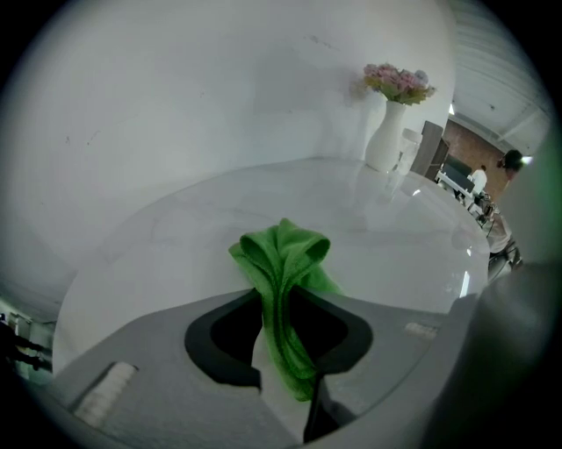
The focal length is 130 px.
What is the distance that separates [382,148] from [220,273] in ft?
1.521

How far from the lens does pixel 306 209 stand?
0.202 metres

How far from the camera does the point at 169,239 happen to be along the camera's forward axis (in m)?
0.157

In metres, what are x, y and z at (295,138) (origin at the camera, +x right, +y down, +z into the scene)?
(0.044, -0.217, 0.303)

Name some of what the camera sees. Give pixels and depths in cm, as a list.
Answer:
- green cloth (285, 272): 10.0 cm

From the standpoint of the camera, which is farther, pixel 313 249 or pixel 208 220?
pixel 208 220

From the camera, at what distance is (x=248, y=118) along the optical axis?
0.763ft

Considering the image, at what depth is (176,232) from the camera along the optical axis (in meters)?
0.166

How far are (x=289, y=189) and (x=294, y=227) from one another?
0.130m

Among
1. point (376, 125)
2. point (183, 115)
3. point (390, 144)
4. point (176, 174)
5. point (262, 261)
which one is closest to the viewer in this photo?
point (262, 261)

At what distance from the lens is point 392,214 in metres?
0.198

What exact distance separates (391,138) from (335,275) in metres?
0.401

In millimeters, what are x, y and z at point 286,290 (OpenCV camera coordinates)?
(7, 53, 95)

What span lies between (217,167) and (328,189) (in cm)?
24.5

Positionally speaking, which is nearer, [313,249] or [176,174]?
[313,249]

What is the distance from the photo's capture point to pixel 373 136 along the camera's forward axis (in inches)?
11.61

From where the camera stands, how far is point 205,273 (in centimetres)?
12.9

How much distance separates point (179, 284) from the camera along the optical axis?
117mm
